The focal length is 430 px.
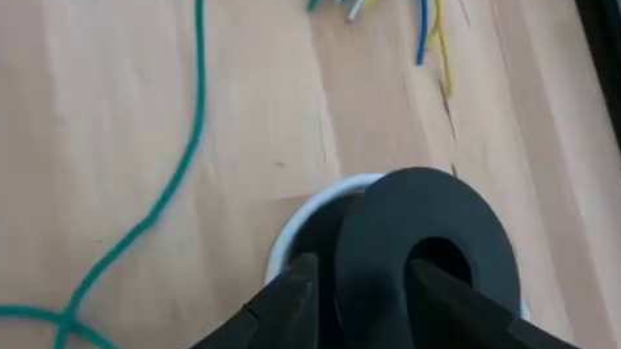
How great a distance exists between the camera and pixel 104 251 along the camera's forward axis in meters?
0.117

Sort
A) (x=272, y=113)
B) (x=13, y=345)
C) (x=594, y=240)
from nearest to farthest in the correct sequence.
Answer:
(x=13, y=345) < (x=272, y=113) < (x=594, y=240)

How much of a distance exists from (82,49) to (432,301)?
0.120m

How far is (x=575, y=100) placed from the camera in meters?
0.227

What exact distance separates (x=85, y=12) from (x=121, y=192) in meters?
0.056

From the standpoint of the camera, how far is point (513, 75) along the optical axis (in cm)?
21.0

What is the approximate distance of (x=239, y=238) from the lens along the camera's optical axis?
133mm

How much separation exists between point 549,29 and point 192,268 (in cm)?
22.6

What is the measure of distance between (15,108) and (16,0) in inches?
1.28

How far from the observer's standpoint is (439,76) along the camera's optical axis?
0.616 feet

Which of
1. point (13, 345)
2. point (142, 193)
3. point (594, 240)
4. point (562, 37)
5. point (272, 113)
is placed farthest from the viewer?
point (562, 37)

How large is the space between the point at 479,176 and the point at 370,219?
8.9 cm

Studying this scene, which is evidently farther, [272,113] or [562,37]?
[562,37]

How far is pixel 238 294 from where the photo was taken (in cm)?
12.8

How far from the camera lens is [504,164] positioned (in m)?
0.191

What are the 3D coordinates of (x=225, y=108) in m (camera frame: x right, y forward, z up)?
(-0.028, 0.142, 0.022)

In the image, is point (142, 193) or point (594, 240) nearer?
point (142, 193)

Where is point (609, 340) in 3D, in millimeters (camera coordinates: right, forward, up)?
(142, 190, -79)

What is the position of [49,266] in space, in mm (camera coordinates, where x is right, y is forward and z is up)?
(-68, 110, -24)

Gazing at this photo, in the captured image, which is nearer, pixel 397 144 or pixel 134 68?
pixel 134 68

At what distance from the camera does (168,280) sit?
0.397 ft

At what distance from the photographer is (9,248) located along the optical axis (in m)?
0.108

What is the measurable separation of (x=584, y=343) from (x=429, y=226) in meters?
0.126
